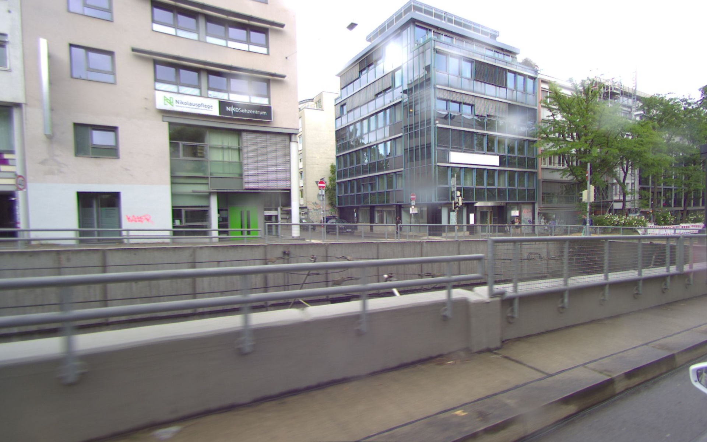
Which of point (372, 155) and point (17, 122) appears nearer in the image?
point (17, 122)

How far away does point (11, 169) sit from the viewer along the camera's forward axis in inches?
671

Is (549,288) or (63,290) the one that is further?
(63,290)

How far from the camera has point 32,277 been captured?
8.09m

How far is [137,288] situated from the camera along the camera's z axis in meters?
9.15

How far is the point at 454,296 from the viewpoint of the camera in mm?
14776

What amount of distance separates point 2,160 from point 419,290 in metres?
19.8

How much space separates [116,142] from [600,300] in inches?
841

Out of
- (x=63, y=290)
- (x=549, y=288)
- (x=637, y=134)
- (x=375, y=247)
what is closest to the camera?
(x=549, y=288)

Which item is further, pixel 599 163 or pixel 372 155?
pixel 372 155

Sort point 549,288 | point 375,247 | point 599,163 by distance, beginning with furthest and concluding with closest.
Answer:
1. point 599,163
2. point 375,247
3. point 549,288

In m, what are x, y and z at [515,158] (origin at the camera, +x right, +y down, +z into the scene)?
(15.80, -6.25, 35.95)

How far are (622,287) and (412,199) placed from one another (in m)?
24.0

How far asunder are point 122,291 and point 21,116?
1368cm

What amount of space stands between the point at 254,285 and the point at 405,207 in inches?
1036

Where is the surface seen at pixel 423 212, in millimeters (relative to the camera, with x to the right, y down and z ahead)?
(6832, -1120, 36872)

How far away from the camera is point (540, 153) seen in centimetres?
3364

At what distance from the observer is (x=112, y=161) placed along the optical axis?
18.5 metres

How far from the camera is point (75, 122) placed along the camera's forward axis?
1779 cm

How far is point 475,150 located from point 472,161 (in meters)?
1.06

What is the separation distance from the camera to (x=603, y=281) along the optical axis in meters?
5.24

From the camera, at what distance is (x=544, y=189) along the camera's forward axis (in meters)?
38.7

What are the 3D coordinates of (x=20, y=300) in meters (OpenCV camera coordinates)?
(-7.42, 1.63, 8.00)
